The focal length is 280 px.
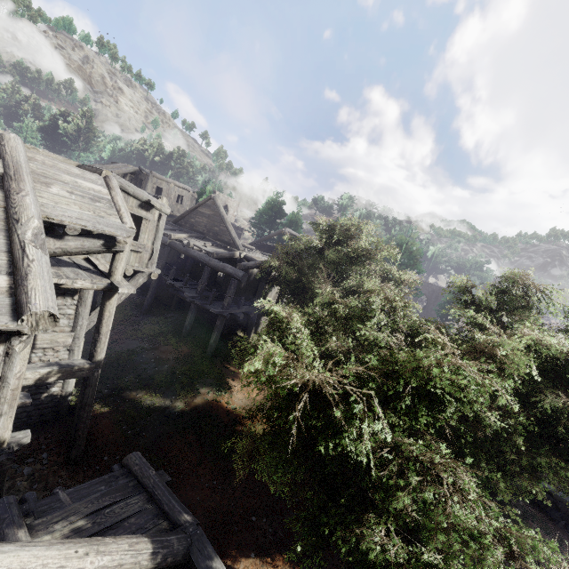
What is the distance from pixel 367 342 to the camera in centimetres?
687

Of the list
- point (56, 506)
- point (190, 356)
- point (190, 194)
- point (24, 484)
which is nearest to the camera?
point (56, 506)

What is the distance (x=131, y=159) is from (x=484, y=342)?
9278 centimetres

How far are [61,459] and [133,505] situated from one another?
608 cm

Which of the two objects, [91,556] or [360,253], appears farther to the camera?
[360,253]

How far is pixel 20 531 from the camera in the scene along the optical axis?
445cm

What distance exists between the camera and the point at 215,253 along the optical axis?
1705 centimetres

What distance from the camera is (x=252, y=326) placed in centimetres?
1739

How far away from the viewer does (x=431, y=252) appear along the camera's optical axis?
77.8 m

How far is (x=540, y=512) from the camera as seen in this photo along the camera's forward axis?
12414 millimetres

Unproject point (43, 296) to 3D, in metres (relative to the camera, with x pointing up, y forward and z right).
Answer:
(-0.21, 4.95, -4.20)

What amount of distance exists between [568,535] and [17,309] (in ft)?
65.9

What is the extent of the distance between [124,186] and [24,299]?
6.50 metres

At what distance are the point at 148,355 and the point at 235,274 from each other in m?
6.12

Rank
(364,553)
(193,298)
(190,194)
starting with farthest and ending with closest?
(190,194)
(193,298)
(364,553)

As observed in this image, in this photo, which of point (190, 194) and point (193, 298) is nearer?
point (193, 298)

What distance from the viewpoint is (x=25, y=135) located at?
60.3 meters

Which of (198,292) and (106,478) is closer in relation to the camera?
(106,478)

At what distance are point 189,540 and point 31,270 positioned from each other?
18.2 feet

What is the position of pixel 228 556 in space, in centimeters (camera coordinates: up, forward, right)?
(-734, 766, -152)

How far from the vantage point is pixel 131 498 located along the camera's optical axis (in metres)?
5.68

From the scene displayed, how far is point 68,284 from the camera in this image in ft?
24.1

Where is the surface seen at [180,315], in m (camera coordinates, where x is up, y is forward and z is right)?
(-2.15, 19.98, -7.34)
